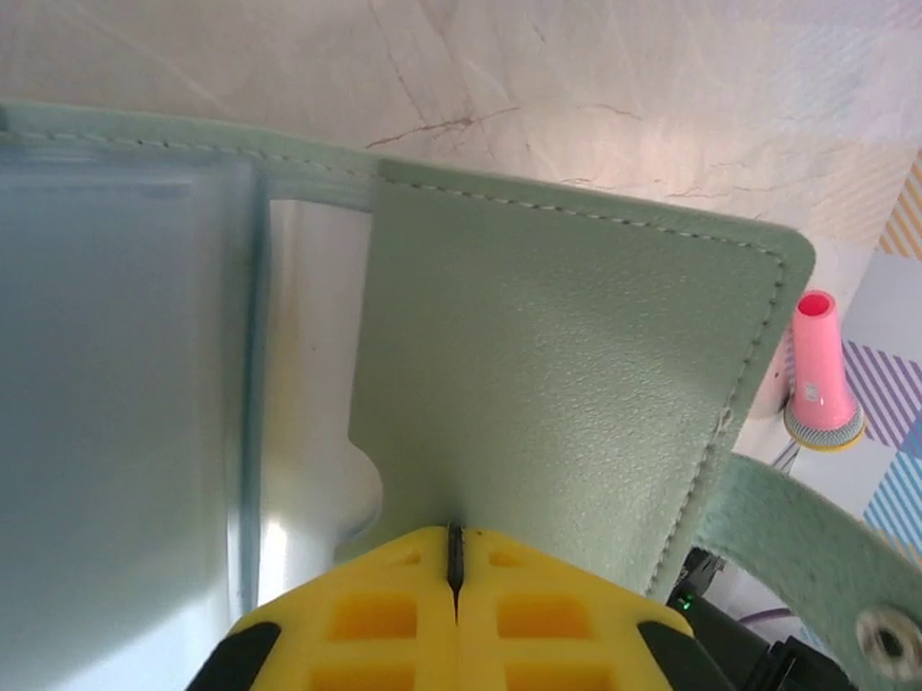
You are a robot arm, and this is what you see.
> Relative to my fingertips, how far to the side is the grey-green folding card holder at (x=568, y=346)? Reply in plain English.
The off-center distance of the grey-green folding card holder from the gripper centerline is 16 millimeters to the right.
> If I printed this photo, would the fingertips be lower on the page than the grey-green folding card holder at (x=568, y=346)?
Yes.
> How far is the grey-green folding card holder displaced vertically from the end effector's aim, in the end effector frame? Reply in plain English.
In the end effector frame, the vertical misalignment between the approach axis and the grey-green folding card holder is 37 millimeters up.
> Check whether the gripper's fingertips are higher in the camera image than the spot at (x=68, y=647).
Yes.
